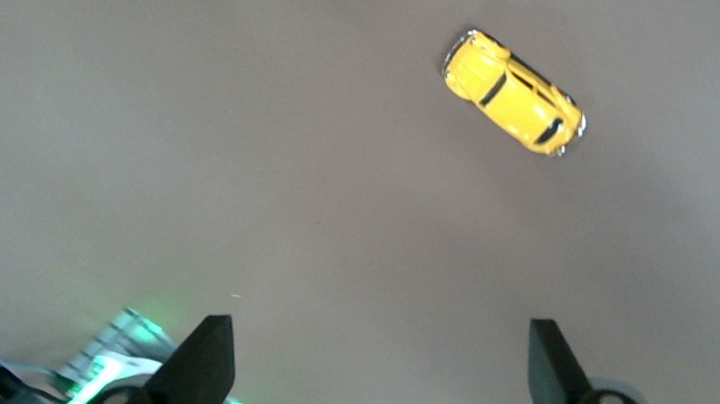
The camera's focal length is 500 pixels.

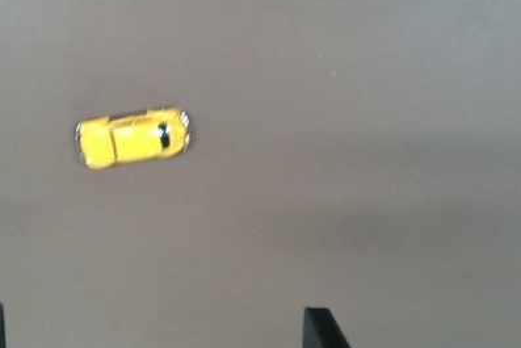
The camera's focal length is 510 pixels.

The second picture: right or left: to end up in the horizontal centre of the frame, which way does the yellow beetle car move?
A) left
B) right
B) right
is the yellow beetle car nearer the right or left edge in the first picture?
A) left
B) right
B) right
